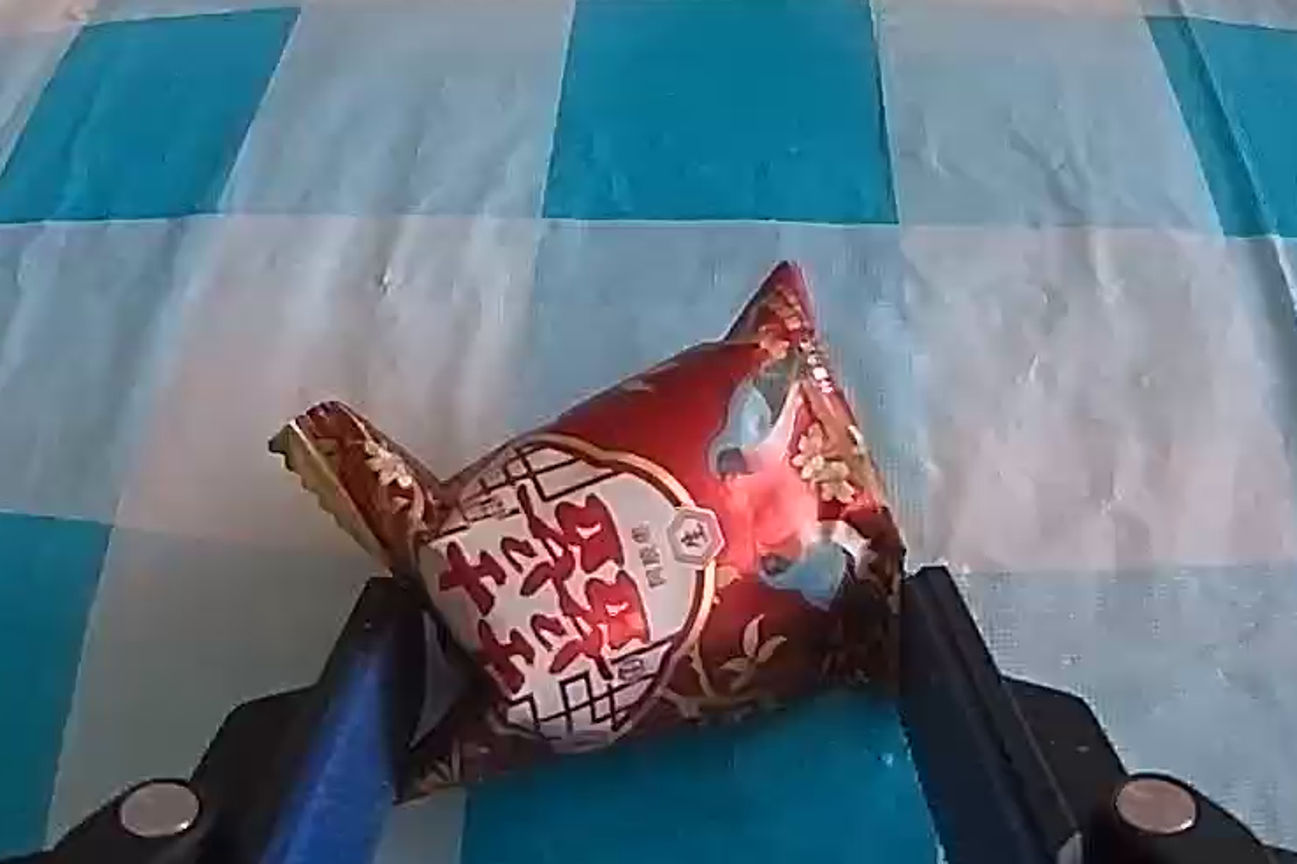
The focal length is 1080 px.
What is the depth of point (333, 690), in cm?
9.4
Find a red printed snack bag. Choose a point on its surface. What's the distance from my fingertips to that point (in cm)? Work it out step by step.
Where the fingertips would meet: pixel (655, 607), depth ≈ 13.1 cm
Red printed snack bag: pixel (688, 546), depth ≈ 10.9 cm
Ahead = object depth − fingertip depth = 10.9 − 13.1 = -2.2 cm
Right of the fingertips ≈ 0.3 cm
Down from the fingertips ≈ -1.2 cm
Total distance = √(ahead² + right² + down²) = √((-2.2)² + 0.3² + (-1.2)²) = 2.5 cm
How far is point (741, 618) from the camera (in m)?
0.110
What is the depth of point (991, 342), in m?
0.150
